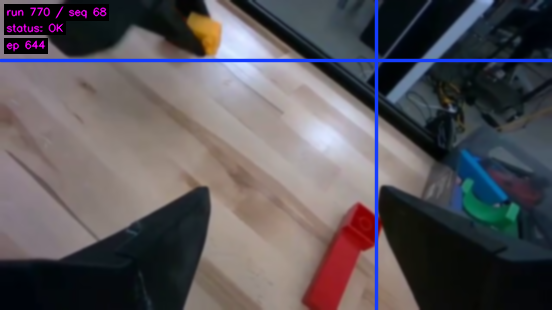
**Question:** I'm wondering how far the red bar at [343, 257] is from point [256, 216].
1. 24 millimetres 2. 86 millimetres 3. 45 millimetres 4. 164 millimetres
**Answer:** 2.

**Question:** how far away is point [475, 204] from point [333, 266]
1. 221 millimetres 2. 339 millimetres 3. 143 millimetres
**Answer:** 1.

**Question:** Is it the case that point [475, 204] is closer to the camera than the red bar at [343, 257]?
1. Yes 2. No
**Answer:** 2.

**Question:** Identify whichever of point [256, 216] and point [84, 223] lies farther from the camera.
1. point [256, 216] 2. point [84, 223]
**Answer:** 1.

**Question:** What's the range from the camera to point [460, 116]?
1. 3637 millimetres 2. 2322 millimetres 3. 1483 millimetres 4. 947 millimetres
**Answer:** 2.

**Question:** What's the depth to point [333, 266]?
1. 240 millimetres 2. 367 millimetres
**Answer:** 1.

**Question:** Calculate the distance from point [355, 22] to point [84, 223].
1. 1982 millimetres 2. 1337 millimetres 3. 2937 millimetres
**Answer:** 3.

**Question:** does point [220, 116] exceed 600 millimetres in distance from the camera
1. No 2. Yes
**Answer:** 1.

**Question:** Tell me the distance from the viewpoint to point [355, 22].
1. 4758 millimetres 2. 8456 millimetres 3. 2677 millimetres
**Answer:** 3.

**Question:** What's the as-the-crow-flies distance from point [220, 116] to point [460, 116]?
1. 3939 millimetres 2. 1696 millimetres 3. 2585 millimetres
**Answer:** 3.

